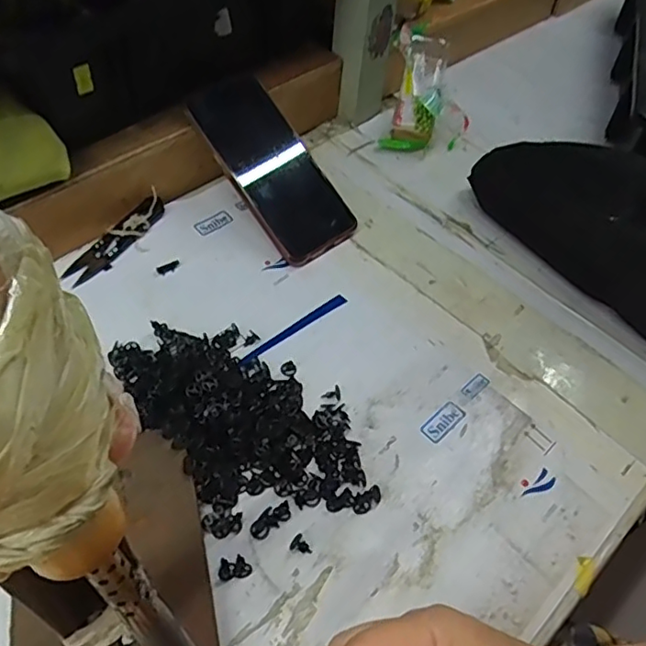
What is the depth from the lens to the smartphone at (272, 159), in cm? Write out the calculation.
Edges: (213, 84), (327, 249)
Actual size across the line of sight ≈ 16.9 cm
Size in the image = sqrt((327 - 213)^2 + (249 - 84)^2) = 201 px
Focal length ≈ 590 px
Distance from the camera = focal length * actual size / size in the image = 590 * 16.9 / 201 = 49.6 cm
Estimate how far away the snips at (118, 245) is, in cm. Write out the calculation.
Edges: (72, 286), (163, 203)
Actual size across the line of sight ≈ 9.8 cm
Size in the image = sqrt((163 - 72)^2 + (286 - 203)^2) = 123 px
Distance from the camera = focal length * actual size / size in the image = 590 * 9.8 / 123 = 47.0 cm
